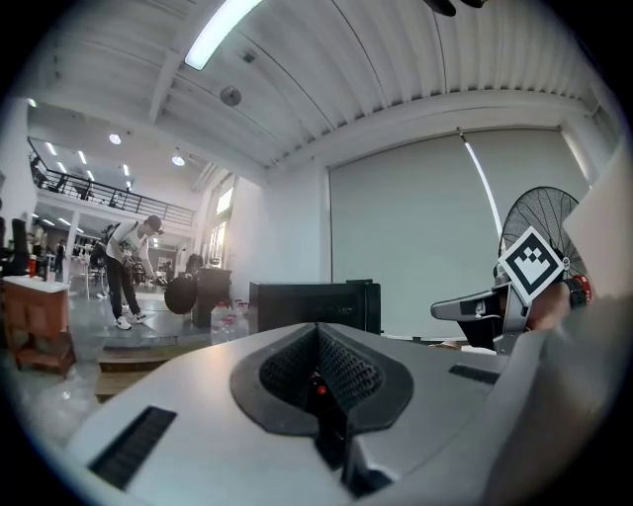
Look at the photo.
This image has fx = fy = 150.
### Is the spot at (x=367, y=377) in front of the spot at (x=261, y=263), as seen from the camera? Reply YES or NO.
YES

### Can you tell me which is farther away, the spot at (x=318, y=170) or the spot at (x=217, y=319)?
the spot at (x=318, y=170)

### How far is the spot at (x=368, y=192) from me, looking through this camera in meters?
1.74 metres

### For this image, is the spot at (x=320, y=123) less than 0.73 metres away from the camera? Reply YES or NO.
NO

### Measure how far the spot at (x=207, y=137) and the spot at (x=320, y=123) are from each other. Measure in meters.
1.67 metres

### Quick one: depth of the spot at (x=207, y=137) in meters?
1.61 metres

